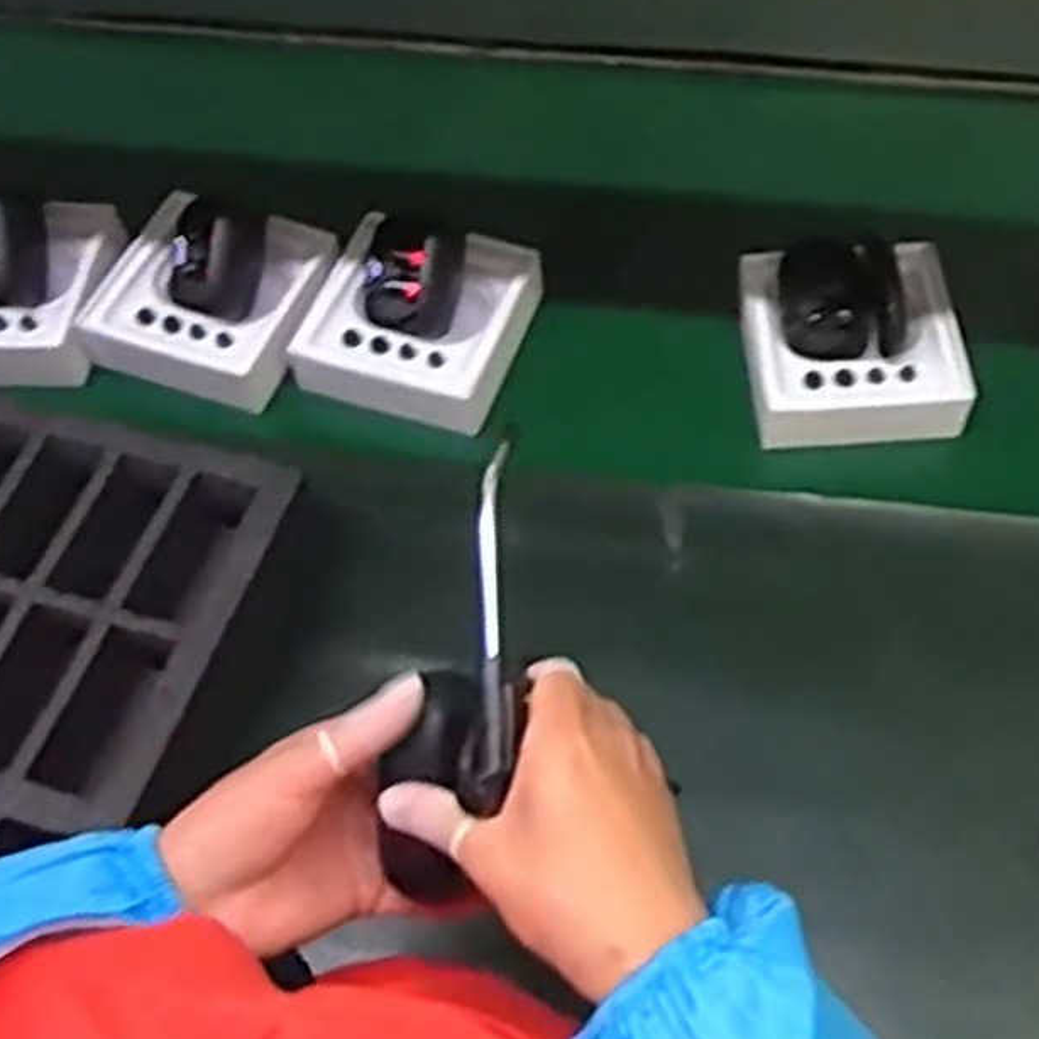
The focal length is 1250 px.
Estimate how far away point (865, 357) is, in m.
0.831
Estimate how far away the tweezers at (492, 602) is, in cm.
48.5
